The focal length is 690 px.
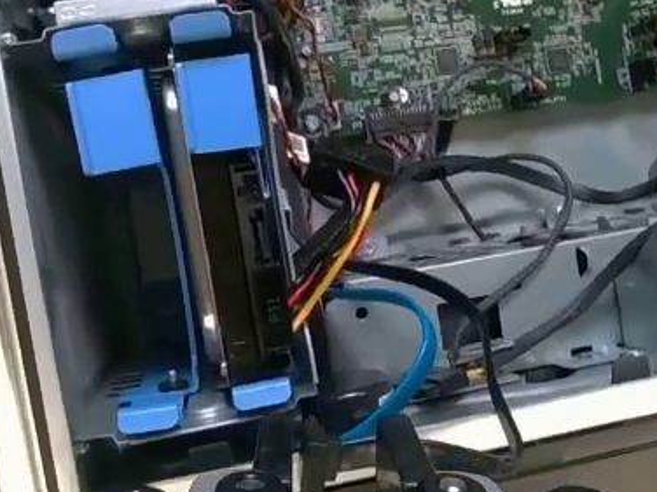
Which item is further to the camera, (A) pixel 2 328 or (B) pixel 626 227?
(A) pixel 2 328

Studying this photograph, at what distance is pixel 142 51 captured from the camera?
0.643ft

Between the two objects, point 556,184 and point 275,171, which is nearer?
point 275,171

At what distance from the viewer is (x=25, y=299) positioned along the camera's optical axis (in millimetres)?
176

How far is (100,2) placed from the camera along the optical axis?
186mm

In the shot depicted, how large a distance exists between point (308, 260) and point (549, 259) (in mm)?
110

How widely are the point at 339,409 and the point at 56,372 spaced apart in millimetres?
79

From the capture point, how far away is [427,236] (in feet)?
1.18

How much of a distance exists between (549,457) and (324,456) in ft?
0.23

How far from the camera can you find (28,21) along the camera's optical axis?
200mm

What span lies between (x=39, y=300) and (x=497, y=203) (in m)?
0.25

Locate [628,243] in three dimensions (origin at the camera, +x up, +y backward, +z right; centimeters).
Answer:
(0.1, -27.8, 11.8)

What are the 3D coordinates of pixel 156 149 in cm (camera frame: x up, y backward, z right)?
(2.7, -19.0, -4.8)

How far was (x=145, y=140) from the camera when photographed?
189 millimetres

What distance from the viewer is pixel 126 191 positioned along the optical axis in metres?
0.33

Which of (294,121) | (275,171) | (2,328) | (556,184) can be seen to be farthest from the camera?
(556,184)

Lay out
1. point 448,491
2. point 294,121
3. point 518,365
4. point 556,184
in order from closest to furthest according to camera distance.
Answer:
point 448,491 → point 518,365 → point 294,121 → point 556,184

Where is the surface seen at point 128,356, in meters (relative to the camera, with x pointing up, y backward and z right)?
(-0.049, -0.301, -0.089)

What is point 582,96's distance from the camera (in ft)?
1.19

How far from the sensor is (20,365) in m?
0.33

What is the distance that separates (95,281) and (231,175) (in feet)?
0.35

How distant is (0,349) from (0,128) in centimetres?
19.6

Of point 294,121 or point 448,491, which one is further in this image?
point 294,121
